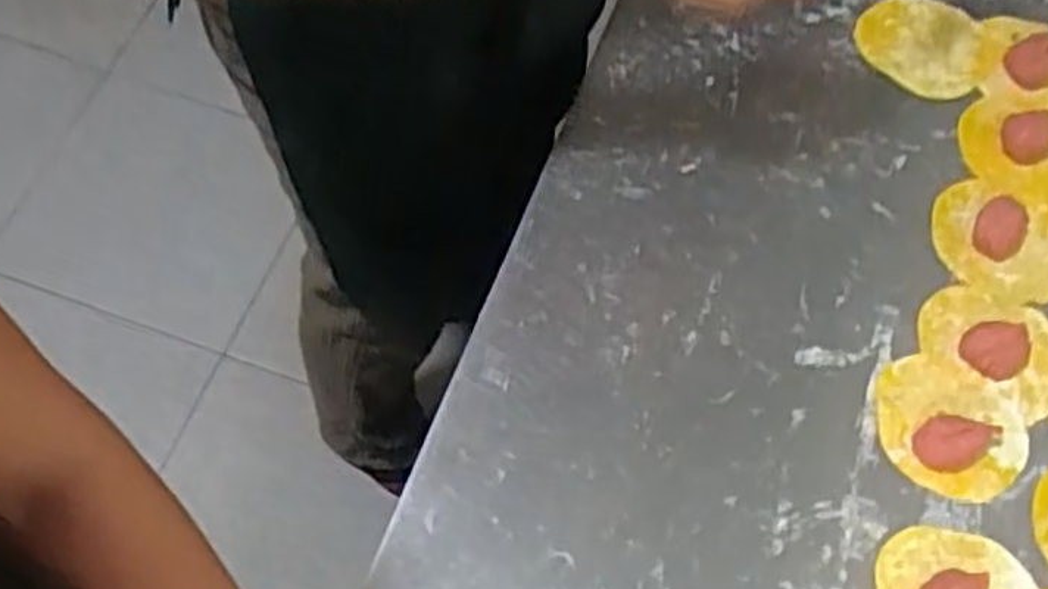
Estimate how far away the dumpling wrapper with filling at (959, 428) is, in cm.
58.2
